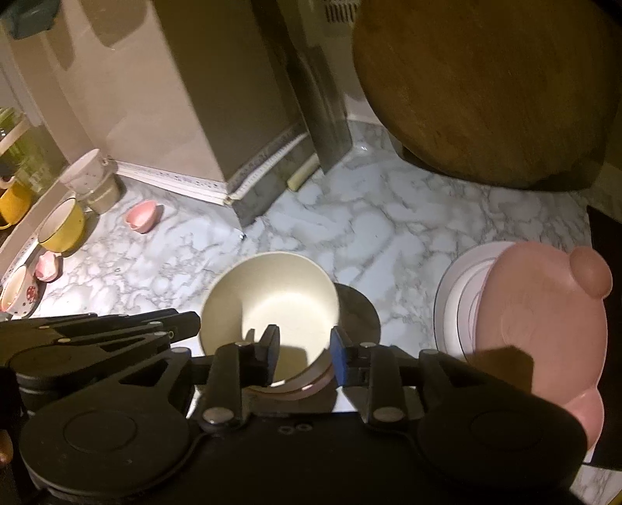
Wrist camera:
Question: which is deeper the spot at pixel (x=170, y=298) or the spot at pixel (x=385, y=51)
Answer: The spot at pixel (x=170, y=298)

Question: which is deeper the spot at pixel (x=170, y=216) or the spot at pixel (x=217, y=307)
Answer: The spot at pixel (x=170, y=216)

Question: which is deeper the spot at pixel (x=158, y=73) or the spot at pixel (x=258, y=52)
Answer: The spot at pixel (x=258, y=52)

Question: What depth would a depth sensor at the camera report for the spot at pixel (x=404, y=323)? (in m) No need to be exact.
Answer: 0.28 m

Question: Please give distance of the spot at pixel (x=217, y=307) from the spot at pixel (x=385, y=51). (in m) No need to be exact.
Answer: 0.33 m

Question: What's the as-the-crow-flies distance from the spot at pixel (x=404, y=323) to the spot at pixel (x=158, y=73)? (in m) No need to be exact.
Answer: 0.38 m

